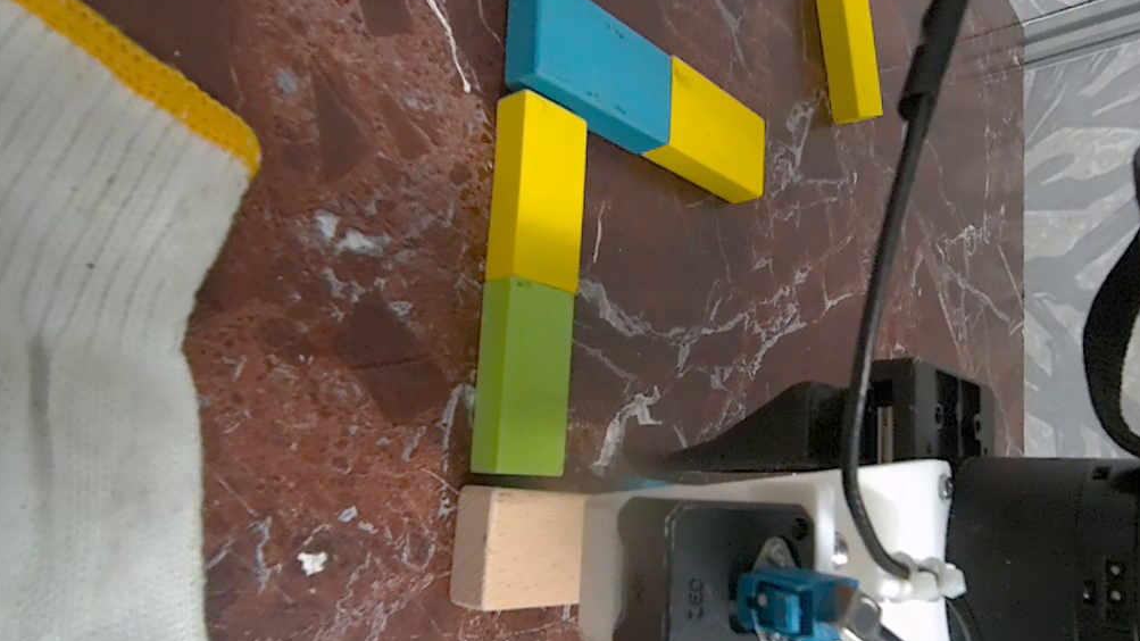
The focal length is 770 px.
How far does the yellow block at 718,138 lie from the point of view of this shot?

I'd estimate 11.0 in.

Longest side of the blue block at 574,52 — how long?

My estimate is 2.5 in.

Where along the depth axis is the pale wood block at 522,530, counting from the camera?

Approximately 8.0 in.

